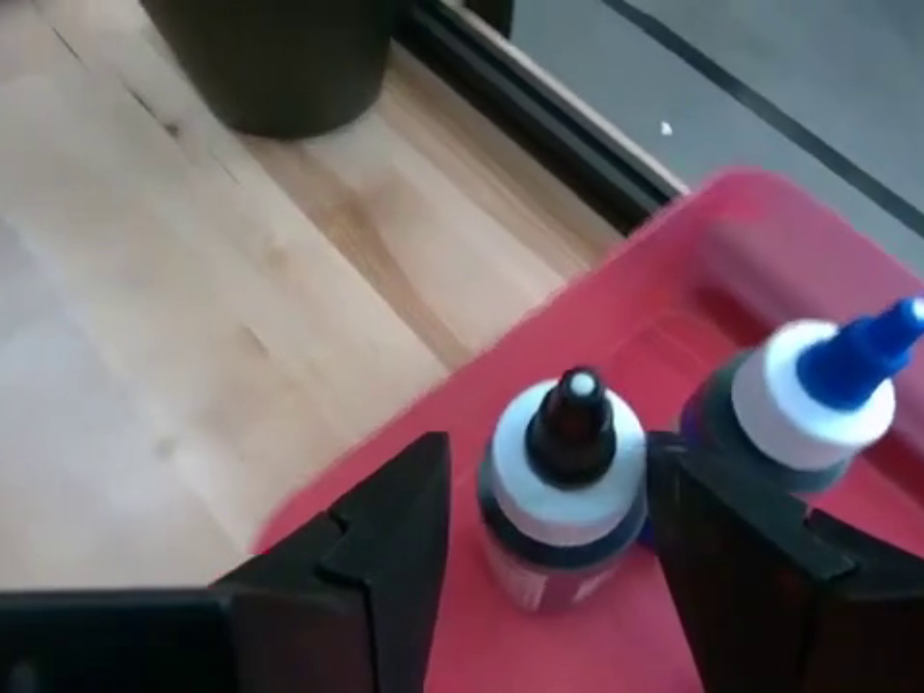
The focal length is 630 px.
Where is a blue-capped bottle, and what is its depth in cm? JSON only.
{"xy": [822, 384], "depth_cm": 11.4}
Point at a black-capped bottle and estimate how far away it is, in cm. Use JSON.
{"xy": [568, 451], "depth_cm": 10.2}
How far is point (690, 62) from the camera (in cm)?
165.0
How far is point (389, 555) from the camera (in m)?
0.07
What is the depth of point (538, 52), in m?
1.61
